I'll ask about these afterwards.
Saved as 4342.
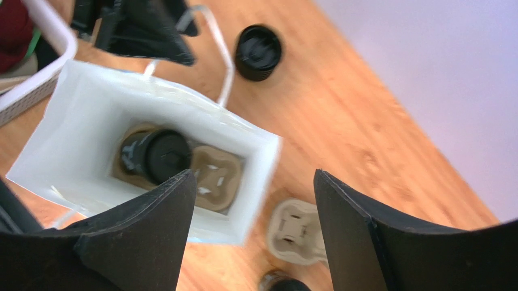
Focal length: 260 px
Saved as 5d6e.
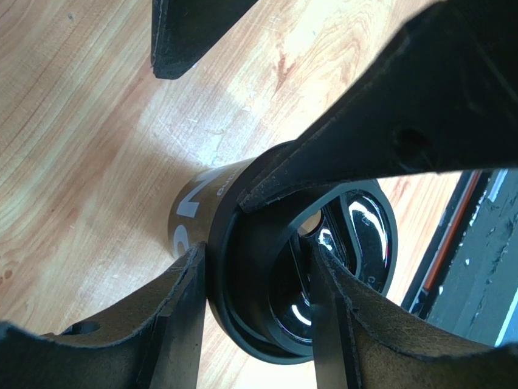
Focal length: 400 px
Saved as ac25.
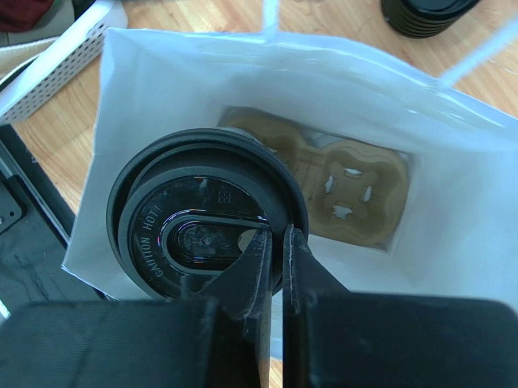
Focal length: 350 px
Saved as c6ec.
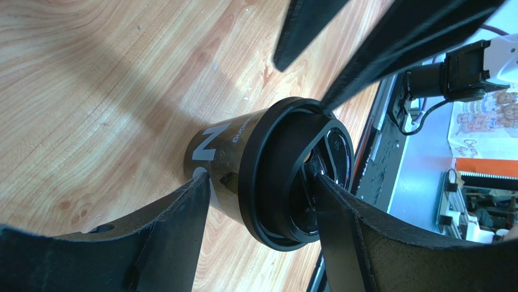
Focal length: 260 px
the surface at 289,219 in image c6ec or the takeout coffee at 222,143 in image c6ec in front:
the surface at 289,219 in image c6ec
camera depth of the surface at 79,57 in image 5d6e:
19.6 centimeters
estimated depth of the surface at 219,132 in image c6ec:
17.2 centimeters
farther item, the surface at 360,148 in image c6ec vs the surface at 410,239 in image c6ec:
the surface at 360,148 in image c6ec
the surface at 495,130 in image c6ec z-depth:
71.7 centimeters
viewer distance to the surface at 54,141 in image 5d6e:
19.2 centimeters
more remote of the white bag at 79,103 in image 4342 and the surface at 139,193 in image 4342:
the surface at 139,193 in image 4342
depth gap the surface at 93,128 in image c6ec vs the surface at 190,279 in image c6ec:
5.4 centimeters
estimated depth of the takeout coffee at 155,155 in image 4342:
37.5 centimeters
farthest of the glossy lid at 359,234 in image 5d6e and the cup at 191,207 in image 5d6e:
the cup
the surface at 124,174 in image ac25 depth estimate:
14.9 centimeters
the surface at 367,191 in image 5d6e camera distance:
14.6 centimeters
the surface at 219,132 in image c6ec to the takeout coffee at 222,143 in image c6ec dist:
1.5 centimeters
